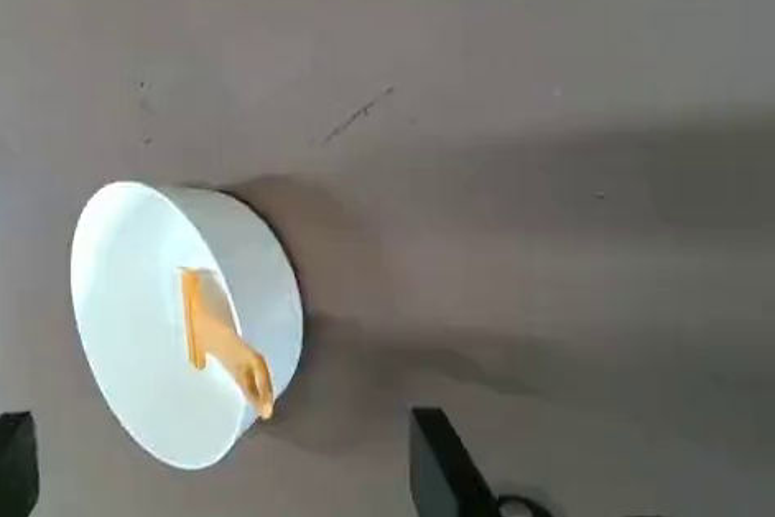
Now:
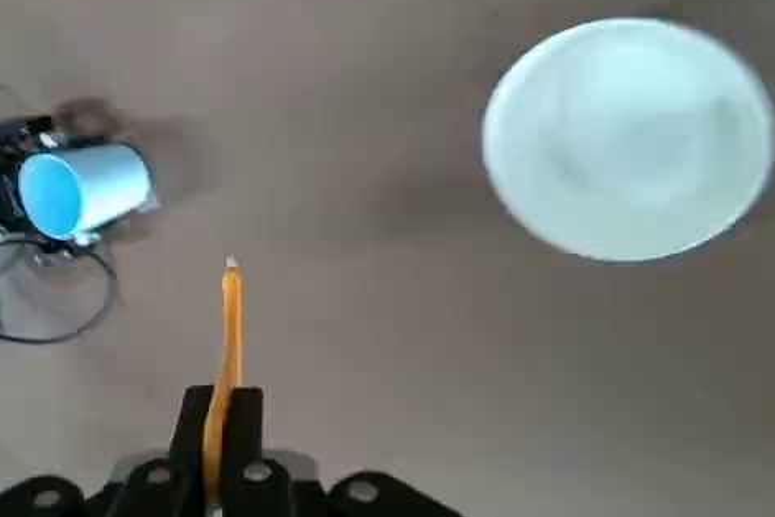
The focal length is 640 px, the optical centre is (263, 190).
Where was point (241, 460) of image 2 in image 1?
on the gripper
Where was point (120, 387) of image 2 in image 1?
out of view
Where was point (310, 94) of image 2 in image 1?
[30, 173]
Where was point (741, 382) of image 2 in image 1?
out of view
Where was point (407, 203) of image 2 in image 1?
hidden
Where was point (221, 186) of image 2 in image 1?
out of view
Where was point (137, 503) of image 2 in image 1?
on the gripper
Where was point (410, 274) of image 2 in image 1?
[84, 387]
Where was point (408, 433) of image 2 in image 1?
out of view
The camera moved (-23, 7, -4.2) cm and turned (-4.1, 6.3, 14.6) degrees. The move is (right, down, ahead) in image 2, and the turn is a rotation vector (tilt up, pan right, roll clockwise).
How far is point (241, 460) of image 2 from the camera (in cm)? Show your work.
In image 1: it moves with the camera, so can't triangulate
Depth ~ 11.4 cm
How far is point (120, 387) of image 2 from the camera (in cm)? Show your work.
In image 1: out of view, so can't triangulate
Depth ~ 72.4 cm
